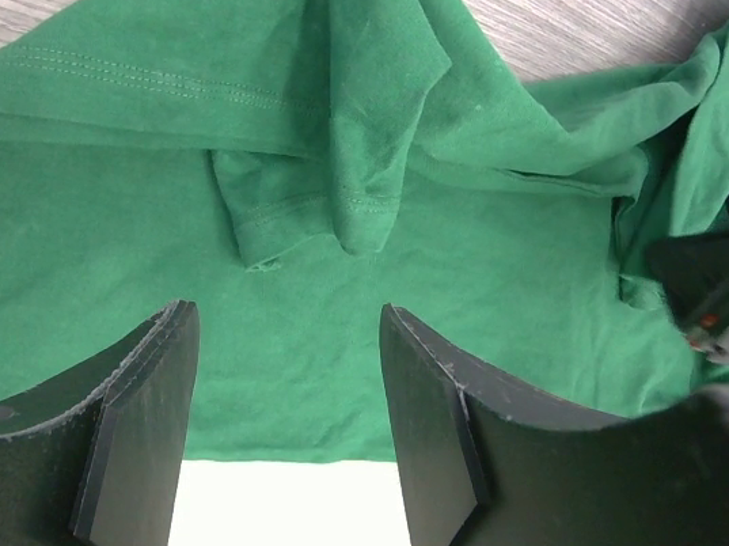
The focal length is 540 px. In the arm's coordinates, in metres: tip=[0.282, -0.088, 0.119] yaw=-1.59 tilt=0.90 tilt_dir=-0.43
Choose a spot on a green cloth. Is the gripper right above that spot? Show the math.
Green cloth: at (276, 132)
Where the gripper would land: (187, 275)
Error right in the picture ≈ 0.035 m
Error up in the picture ≈ 0.064 m
Picture right, in the arm's axes = (cos(yaw), sin(yaw)) = (cos(-1.59), sin(-1.59)) = (-0.019, -1.000)
Picture up, in the arm's axes = (-sin(yaw), cos(yaw)) = (1.000, -0.019)
Move = error right × picture right + error up × picture up = 0.035 × (-0.019, -1.000) + 0.064 × (1.000, -0.019) = (0.063, -0.036) m
New position = tip + move = (0.282, -0.088) + (0.063, -0.036) = (0.345, -0.124) m
Distance to move = √(0.063² + (-0.036)²) = 0.073 m
Lined up (within 0.02 m)? 0.073 ≥ 0.02, so no
